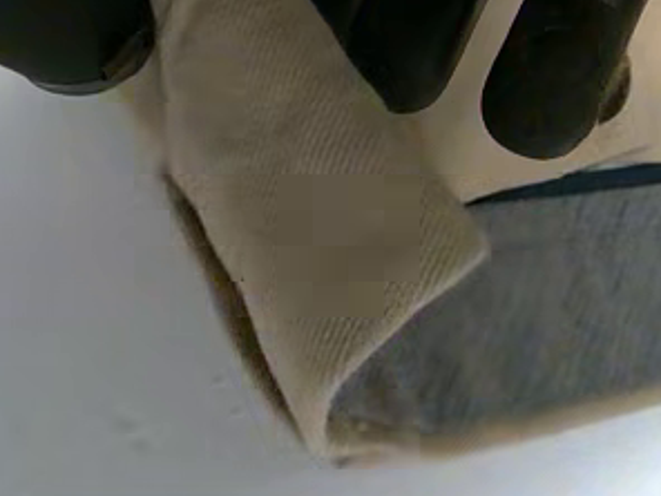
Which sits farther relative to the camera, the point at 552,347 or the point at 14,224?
the point at 552,347

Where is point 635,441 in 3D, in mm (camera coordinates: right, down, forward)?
(60, 38, 186)

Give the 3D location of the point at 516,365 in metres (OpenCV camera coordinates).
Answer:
(0.035, 0.022, 0.175)

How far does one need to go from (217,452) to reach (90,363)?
0.03m

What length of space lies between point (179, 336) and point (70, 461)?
0.086 ft

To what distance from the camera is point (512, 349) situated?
175mm

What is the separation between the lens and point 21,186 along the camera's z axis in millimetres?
146

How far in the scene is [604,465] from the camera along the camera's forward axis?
18.2cm

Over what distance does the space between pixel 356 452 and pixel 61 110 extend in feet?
0.26

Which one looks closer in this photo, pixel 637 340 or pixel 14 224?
pixel 14 224

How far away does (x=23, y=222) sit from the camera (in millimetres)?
145

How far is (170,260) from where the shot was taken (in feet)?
0.50

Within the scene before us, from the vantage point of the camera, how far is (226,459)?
0.500ft

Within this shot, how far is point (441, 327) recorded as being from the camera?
0.17m

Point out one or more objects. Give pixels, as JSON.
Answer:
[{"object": "cloth", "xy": [300, 206]}]

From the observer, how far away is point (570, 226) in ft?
0.60

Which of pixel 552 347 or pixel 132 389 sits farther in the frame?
pixel 552 347
